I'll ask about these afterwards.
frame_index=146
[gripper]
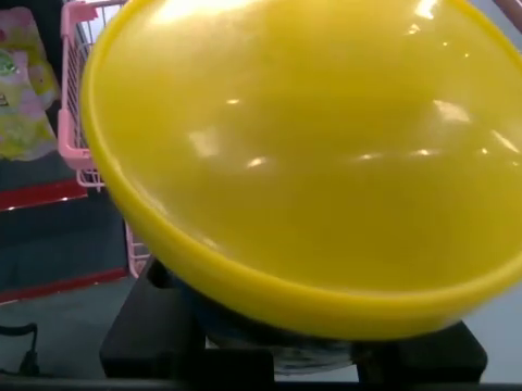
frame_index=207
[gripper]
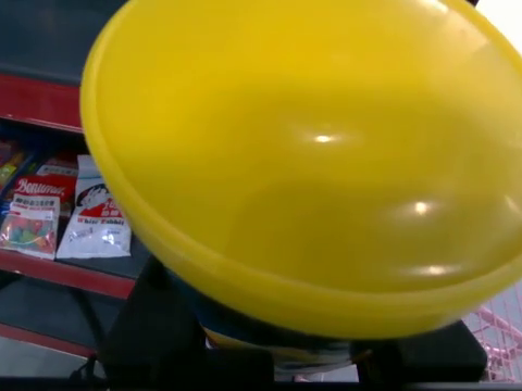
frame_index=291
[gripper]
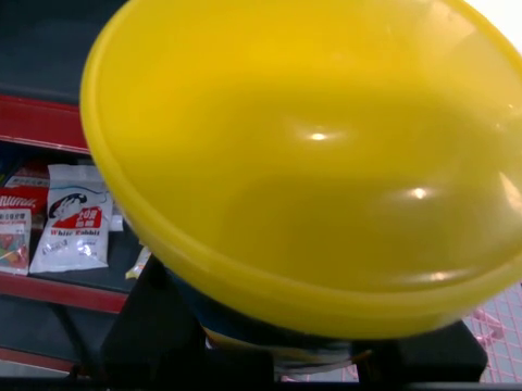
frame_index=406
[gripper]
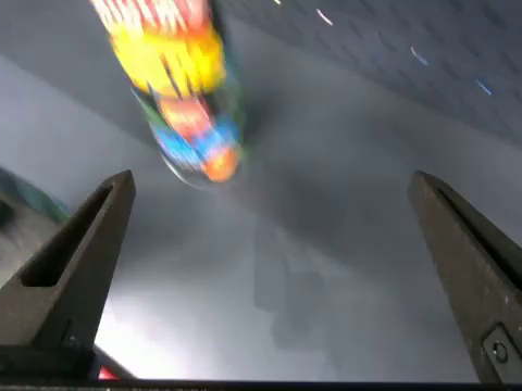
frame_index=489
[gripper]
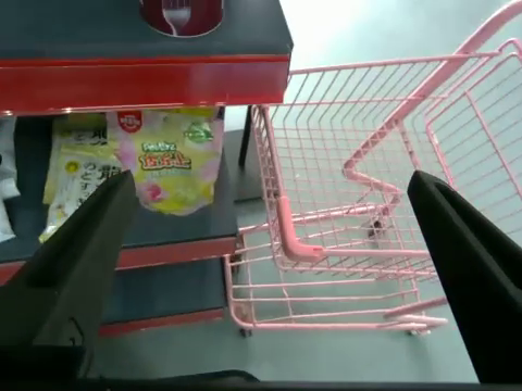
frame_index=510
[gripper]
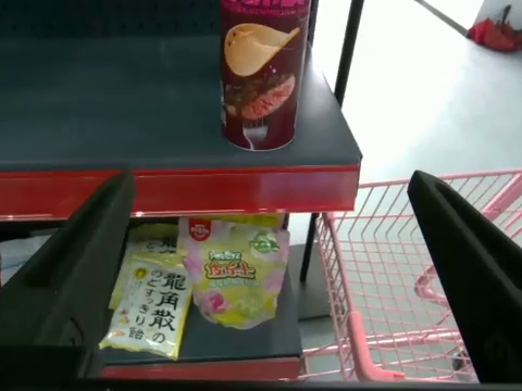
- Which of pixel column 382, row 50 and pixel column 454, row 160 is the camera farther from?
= pixel column 382, row 50
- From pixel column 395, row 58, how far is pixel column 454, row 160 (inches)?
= 44.6
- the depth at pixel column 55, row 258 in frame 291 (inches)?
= 24.4
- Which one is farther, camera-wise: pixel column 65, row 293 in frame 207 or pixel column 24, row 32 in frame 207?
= pixel column 65, row 293 in frame 207
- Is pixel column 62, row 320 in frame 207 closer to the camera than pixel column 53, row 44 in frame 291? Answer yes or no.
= No.
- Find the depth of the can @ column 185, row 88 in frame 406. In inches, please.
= 6.4
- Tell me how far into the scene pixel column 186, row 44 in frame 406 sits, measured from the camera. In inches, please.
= 5.7
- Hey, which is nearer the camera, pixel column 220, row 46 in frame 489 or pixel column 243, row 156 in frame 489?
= pixel column 220, row 46 in frame 489
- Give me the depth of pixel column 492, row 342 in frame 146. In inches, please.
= 44.1
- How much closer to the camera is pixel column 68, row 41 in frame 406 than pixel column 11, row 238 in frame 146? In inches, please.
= 24.3
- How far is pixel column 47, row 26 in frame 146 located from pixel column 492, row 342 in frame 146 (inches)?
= 55.1
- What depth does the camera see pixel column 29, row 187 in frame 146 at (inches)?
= 24.4
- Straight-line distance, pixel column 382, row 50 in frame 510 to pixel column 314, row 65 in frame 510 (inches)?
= 104.2
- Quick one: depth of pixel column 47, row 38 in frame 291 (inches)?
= 13.9
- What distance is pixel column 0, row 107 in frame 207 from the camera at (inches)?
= 12.7
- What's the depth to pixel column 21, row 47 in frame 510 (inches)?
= 18.0
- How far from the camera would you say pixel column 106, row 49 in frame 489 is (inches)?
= 9.7
